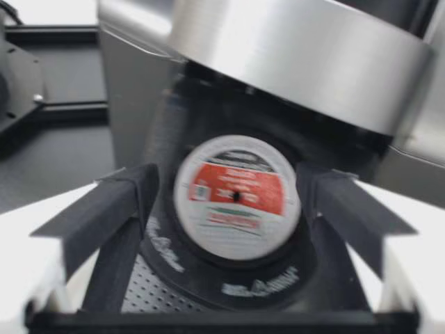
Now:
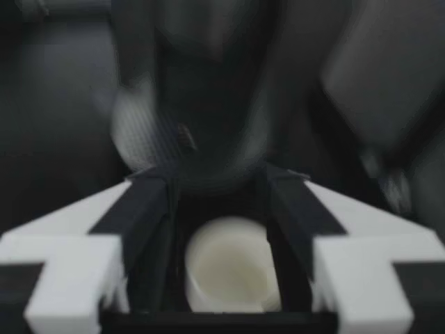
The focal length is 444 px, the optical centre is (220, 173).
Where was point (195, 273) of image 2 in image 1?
out of view
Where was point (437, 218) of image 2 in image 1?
out of view
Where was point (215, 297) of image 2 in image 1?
out of view
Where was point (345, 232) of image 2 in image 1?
on the gripper
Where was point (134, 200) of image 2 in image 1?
on the gripper
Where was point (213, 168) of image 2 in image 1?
out of view
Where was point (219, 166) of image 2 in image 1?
out of view
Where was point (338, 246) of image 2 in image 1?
on the gripper
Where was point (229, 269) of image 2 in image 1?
out of view
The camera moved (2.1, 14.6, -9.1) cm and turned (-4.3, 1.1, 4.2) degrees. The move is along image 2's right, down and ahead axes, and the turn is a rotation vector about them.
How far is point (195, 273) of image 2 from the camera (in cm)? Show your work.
In image 1: out of view, so can't triangulate
Depth ≈ 38.5 cm
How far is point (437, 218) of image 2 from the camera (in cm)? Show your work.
In image 1: out of view, so can't triangulate
Depth ≈ 50.4 cm
